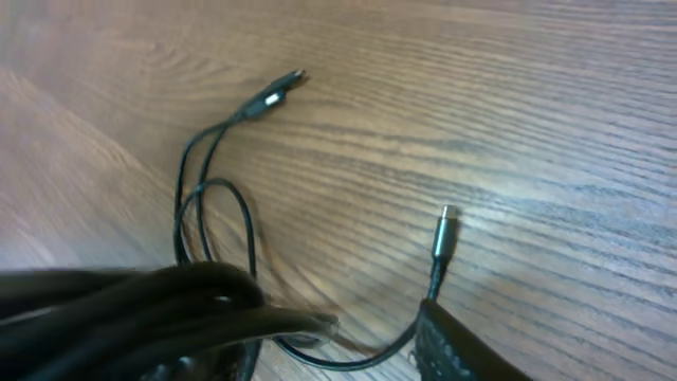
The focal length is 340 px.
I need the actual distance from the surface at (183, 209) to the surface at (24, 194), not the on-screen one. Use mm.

Around 341 millimetres.

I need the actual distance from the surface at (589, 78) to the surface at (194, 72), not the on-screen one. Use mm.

Around 328 millimetres.

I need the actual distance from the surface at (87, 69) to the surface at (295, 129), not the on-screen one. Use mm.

Around 380 millimetres.

